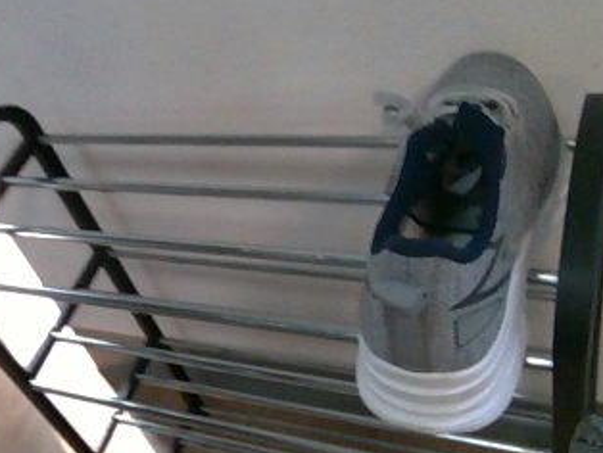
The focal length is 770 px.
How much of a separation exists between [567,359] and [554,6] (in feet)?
0.657

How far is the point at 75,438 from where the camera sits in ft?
2.564

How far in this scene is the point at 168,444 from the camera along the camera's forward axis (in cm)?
105.8

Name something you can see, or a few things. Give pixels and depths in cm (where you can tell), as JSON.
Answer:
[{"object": "rack", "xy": [210, 352]}, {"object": "shelved sneaker", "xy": [456, 254], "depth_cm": 35.0}]

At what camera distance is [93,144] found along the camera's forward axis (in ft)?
2.272

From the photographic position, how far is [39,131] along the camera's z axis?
2.218 ft

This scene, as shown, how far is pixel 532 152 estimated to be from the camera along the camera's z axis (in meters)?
0.449

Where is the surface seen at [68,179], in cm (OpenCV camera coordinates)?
(-20.9, -4.2, 66.7)

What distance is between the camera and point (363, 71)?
1.756 ft

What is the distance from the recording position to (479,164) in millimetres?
406

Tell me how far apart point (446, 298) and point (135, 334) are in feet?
2.020

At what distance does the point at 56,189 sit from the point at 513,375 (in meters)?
0.430

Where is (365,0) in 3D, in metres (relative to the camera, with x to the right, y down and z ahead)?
(0.038, -0.141, 0.498)

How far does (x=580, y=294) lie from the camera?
16.19 inches
